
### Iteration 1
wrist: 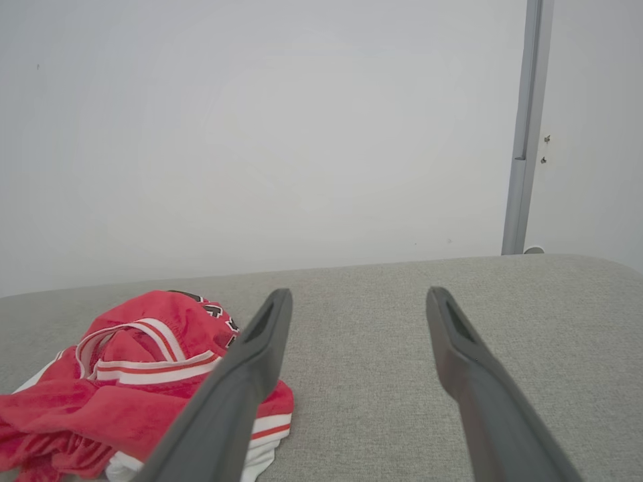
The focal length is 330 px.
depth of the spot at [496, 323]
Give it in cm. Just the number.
33


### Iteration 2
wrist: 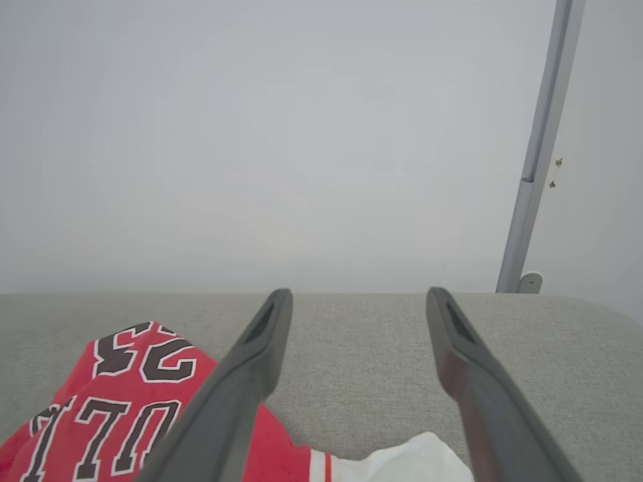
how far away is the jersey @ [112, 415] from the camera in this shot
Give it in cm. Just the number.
27


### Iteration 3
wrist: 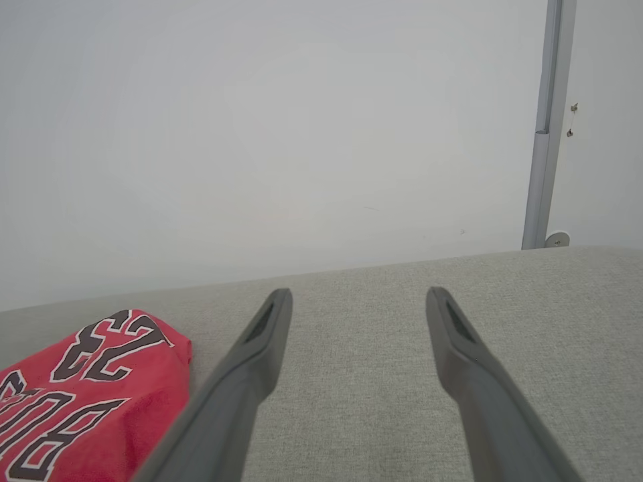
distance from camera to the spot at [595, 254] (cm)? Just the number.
37

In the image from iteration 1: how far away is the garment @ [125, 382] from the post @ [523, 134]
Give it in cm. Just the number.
71

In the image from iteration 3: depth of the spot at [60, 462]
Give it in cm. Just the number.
21

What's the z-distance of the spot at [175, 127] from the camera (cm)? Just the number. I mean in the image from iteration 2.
53

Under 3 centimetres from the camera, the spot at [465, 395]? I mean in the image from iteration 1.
No.

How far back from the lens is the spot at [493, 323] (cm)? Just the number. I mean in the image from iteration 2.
39

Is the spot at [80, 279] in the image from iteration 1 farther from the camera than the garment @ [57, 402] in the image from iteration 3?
Yes.

